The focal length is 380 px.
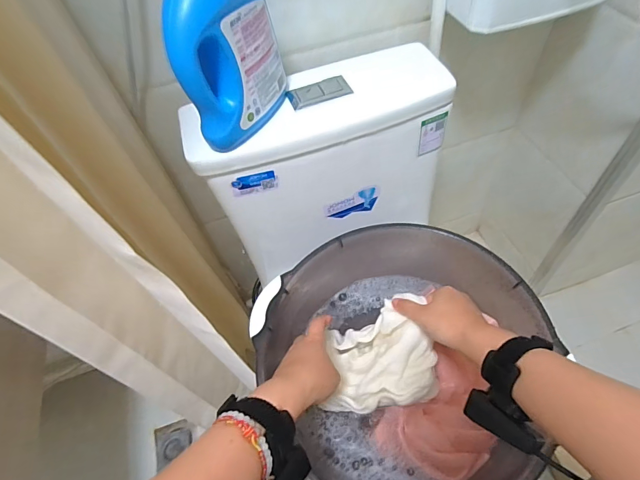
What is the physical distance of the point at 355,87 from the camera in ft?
1.699

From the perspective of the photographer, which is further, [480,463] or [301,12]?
[301,12]

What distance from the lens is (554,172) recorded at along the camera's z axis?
81.3 cm

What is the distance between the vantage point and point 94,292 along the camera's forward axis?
1.143 feet

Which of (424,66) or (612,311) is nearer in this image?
(424,66)

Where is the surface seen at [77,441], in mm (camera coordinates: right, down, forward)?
(-615, 514, 1024)

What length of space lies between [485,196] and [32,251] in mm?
1019

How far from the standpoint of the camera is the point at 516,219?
3.179 ft

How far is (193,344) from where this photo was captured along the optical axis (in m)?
0.537

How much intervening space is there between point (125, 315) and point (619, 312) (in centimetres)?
112.7

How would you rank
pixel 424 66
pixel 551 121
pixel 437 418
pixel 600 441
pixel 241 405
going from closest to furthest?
pixel 600 441, pixel 241 405, pixel 437 418, pixel 424 66, pixel 551 121

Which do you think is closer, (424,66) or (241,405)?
(241,405)

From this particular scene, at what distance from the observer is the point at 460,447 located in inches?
18.45

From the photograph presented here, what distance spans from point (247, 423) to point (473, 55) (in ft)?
2.483

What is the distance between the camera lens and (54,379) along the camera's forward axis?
3.096 ft

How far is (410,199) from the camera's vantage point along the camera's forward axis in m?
0.717

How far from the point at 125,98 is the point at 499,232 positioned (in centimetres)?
93.8

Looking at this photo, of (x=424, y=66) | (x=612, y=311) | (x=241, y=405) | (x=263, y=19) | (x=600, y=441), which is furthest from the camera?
(x=612, y=311)

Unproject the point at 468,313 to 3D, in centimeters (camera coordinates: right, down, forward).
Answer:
(16.3, 8.0, 40.9)

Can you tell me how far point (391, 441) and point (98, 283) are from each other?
40.0 centimetres

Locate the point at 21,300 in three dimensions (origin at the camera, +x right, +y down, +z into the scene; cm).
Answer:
(-24.8, 5.1, 33.8)

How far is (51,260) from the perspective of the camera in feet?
0.997

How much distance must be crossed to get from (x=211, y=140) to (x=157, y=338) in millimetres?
235
